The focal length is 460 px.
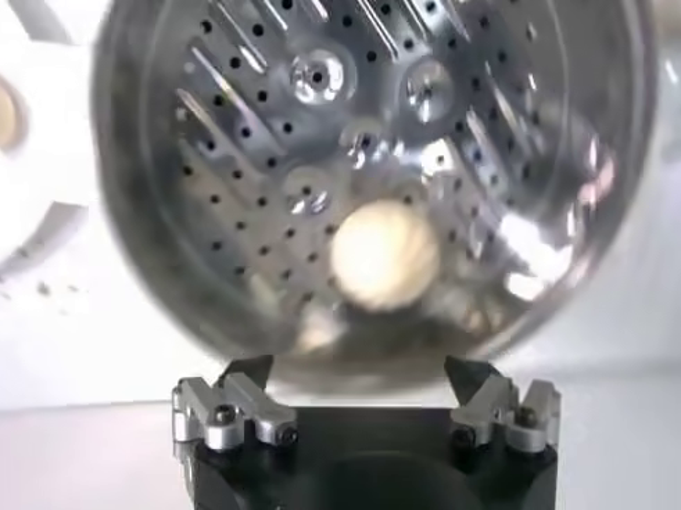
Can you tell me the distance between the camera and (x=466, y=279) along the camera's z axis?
348 mm

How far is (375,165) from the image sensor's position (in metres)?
0.314

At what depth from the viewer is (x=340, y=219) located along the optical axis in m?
0.325

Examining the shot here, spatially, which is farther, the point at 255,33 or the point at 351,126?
the point at 351,126

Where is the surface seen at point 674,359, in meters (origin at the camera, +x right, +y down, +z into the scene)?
(0.459, 0.143, 0.619)

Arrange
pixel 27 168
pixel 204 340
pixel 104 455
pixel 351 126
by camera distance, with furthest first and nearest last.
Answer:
pixel 104 455
pixel 27 168
pixel 351 126
pixel 204 340

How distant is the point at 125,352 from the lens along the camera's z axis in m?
0.505

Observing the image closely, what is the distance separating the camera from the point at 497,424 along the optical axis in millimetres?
158

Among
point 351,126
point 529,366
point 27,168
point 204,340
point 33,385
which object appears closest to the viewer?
point 204,340

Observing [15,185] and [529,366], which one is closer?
[15,185]

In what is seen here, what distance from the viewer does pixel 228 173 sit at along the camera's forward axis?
0.989 ft

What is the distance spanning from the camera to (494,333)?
0.991 feet

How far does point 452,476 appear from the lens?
0.133 metres

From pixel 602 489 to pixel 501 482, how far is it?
0.395 meters

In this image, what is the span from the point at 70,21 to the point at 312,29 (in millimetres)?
239

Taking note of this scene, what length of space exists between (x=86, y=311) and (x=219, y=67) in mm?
332

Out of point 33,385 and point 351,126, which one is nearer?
point 351,126

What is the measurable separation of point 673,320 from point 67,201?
0.742 meters

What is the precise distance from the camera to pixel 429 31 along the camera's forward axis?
0.284 meters

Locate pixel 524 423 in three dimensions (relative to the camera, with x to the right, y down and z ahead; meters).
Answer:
(0.062, 0.056, 0.151)

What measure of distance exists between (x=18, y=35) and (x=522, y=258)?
1.386 ft

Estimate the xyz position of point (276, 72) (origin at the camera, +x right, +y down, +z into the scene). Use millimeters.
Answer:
(-40, -113, 282)

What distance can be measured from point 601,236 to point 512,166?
0.259 feet
